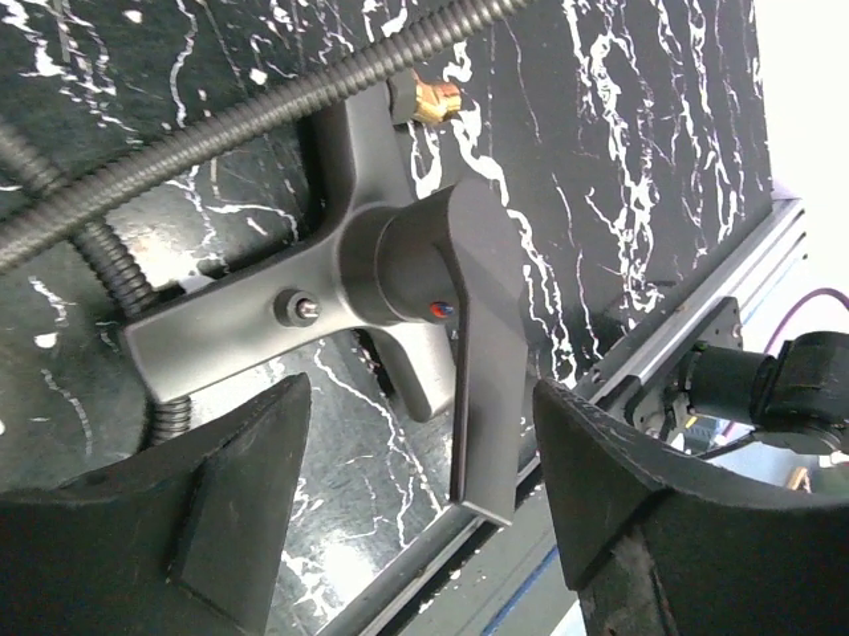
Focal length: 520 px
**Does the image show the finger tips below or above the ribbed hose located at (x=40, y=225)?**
below

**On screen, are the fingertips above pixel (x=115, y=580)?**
yes

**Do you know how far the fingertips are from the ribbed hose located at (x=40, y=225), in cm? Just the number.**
13.5

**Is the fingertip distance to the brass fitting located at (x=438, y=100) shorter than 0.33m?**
yes

